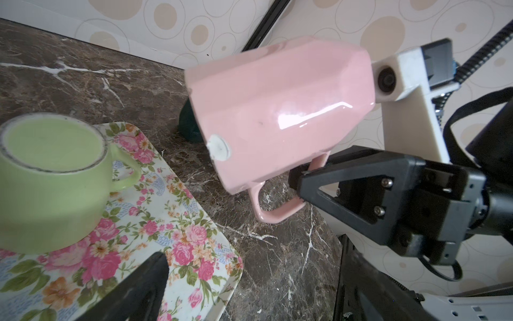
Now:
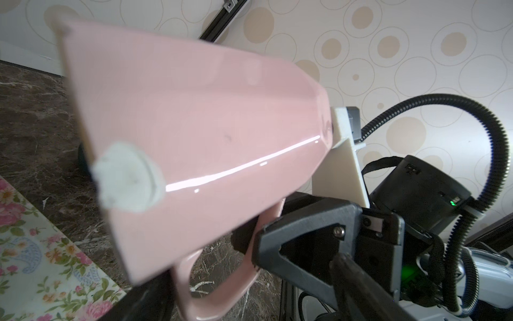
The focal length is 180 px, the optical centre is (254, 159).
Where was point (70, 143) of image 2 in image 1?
[172, 113]
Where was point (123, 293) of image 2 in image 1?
[213, 223]
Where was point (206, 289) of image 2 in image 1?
[271, 241]
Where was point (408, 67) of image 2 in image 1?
out of view
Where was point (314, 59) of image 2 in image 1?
[398, 14]
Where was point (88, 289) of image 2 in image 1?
[191, 215]
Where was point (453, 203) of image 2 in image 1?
moved
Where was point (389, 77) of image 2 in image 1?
out of view
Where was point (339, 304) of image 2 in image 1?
on the gripper
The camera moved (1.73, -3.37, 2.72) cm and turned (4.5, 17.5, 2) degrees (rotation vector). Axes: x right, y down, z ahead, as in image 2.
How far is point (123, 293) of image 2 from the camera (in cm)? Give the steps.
Same point in image 1: (213, 223)
Lens distortion: small, but non-square pixels can throw off triangulation
Estimated depth ≈ 22.3 cm
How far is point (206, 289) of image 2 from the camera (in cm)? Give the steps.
Same point in image 1: (271, 241)
Lens distortion: small, but non-square pixels can throw off triangulation
Estimated depth ≈ 33.4 cm
